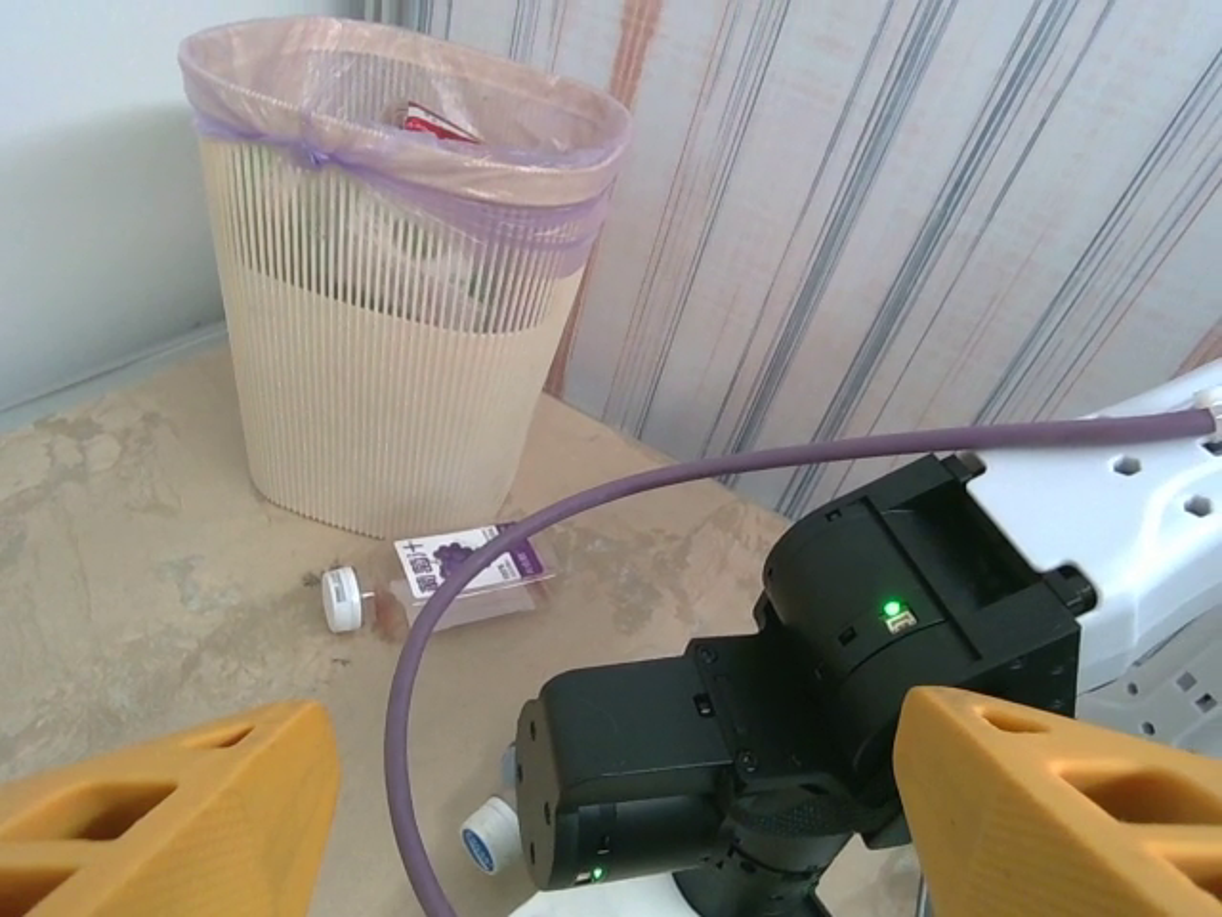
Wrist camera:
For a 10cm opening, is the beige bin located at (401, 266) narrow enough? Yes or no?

no

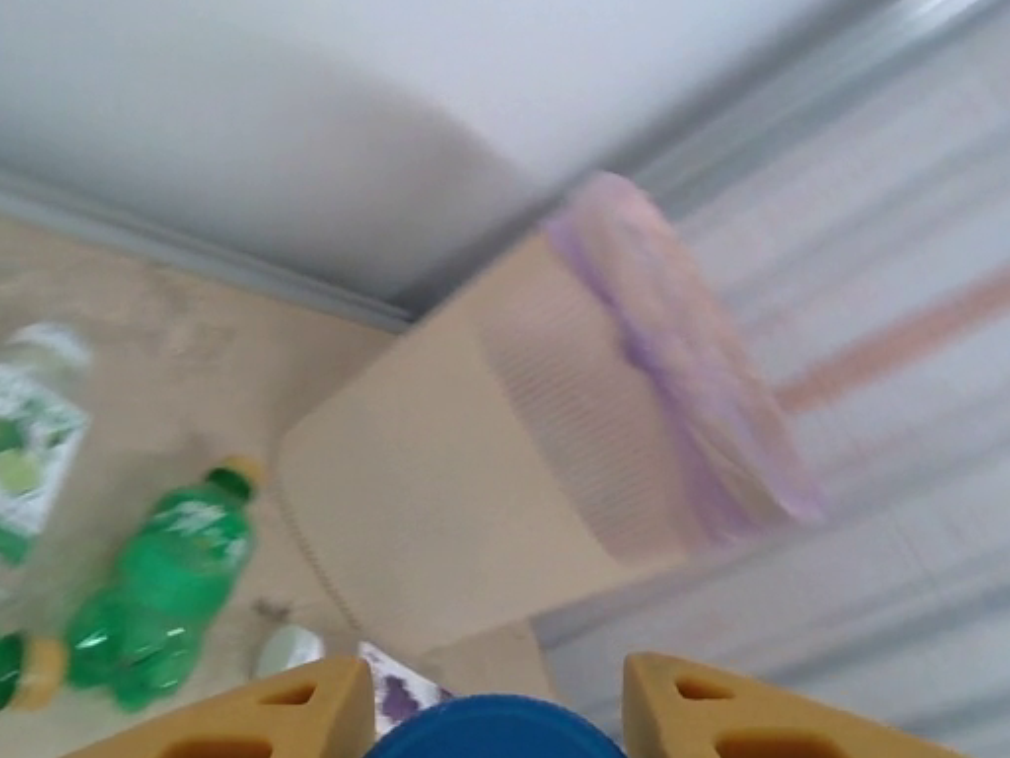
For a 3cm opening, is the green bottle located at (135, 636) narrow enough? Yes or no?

no

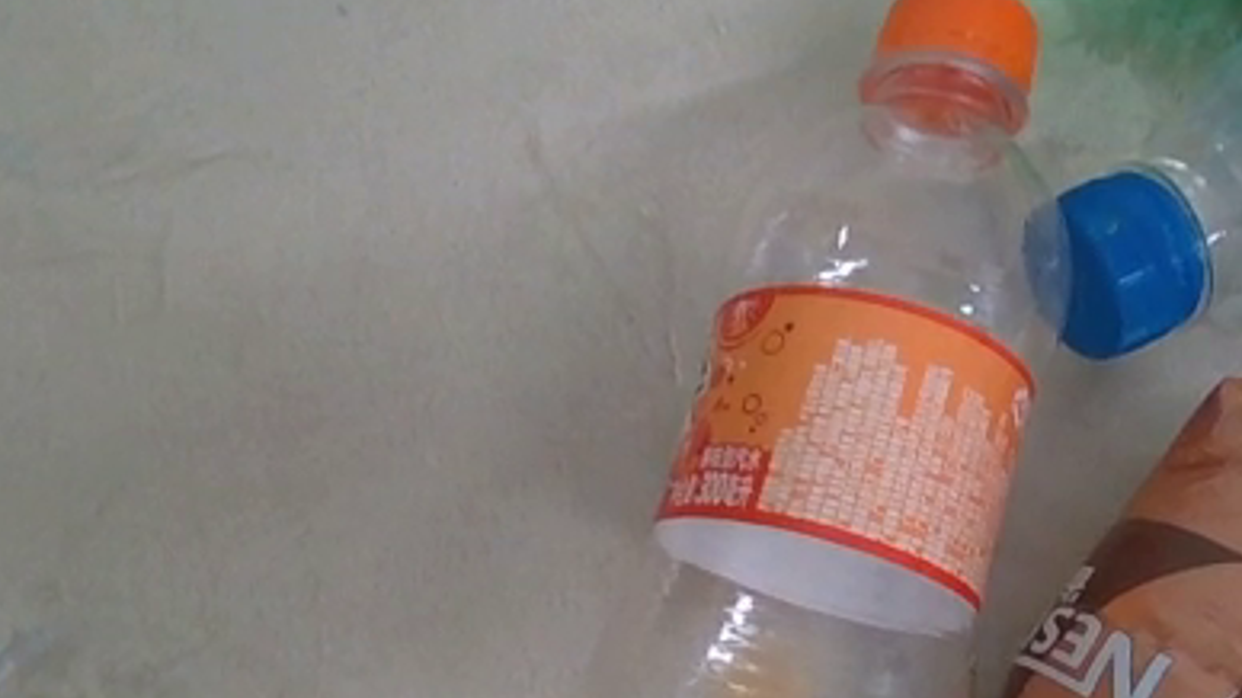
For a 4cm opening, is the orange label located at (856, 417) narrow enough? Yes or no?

no

